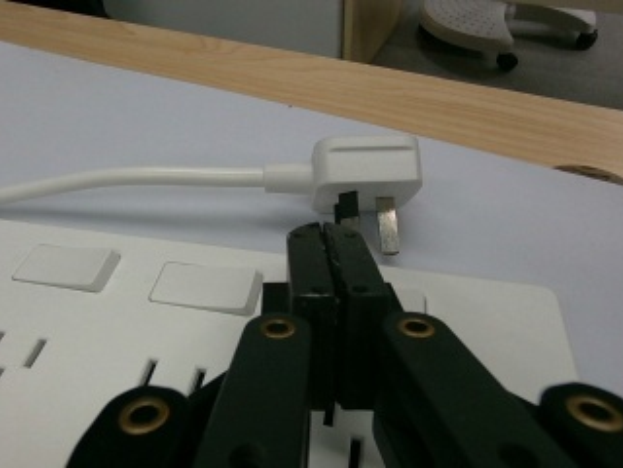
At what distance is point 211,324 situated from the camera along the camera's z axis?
0.10m

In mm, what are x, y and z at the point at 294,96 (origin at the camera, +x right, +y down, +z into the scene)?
(-11, -86, 266)

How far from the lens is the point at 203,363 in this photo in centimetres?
9.8

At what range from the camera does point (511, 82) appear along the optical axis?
56.22 inches

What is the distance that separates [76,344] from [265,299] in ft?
0.18

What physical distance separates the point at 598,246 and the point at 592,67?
5.476ft

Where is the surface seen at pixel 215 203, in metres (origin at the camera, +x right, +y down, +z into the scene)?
(-0.040, -0.012, 0.171)

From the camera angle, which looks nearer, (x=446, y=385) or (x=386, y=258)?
(x=446, y=385)

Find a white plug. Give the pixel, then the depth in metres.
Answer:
(365, 174), 0.134 metres

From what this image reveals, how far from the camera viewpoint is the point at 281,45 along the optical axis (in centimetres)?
136.0

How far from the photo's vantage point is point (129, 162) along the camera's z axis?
0.19 meters

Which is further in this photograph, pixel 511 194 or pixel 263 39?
pixel 263 39

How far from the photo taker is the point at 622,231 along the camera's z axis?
0.16m

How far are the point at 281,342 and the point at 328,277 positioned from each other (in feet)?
0.06

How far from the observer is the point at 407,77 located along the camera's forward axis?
27.9cm

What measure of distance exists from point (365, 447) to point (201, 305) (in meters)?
0.05

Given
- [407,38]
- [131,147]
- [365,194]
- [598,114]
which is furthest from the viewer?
[407,38]

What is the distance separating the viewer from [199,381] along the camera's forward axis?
0.10 meters
